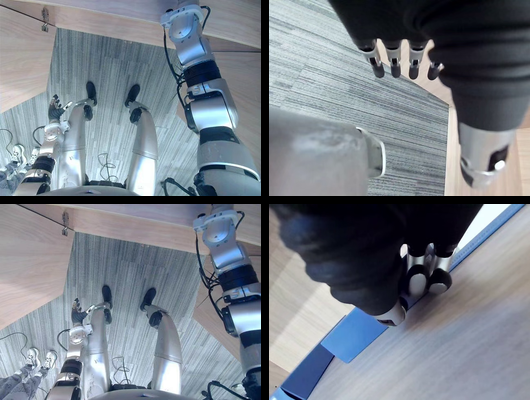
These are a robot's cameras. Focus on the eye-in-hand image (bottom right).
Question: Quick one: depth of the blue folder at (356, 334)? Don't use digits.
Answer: Sixteen centimetres.

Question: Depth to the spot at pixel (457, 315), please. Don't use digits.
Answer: Nine centimetres.

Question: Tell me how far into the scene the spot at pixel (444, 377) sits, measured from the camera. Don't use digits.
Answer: Six centimetres.

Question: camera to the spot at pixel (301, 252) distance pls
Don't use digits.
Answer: Five centimetres.

